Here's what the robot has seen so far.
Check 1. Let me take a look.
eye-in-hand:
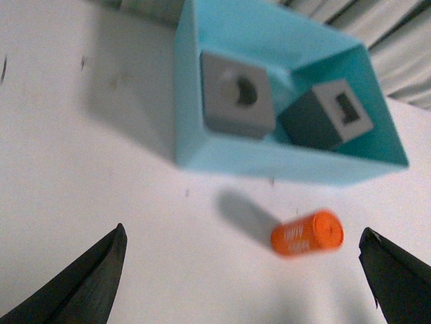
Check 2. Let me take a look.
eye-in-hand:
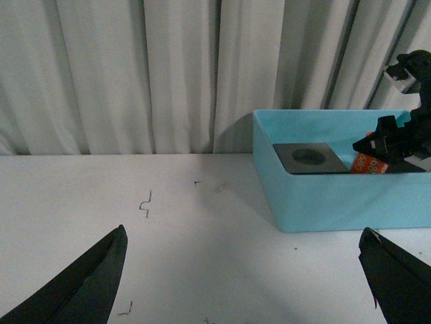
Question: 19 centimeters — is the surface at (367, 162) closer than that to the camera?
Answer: No

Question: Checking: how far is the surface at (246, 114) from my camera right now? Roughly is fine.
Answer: Approximately 56 centimeters

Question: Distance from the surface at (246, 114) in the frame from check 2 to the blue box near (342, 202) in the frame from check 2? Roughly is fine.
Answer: Approximately 25 centimeters

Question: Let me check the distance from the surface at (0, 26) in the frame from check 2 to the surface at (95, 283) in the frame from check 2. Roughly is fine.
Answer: Approximately 55 centimeters

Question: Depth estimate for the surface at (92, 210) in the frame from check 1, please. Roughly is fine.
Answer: Approximately 30 centimeters

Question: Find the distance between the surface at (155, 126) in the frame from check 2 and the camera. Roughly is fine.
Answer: Approximately 57 centimeters

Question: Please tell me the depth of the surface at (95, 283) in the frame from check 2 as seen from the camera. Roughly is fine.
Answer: Approximately 8 centimeters

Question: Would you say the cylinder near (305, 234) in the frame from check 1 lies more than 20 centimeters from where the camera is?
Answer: Yes

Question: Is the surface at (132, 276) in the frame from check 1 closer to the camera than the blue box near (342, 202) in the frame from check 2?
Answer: Yes

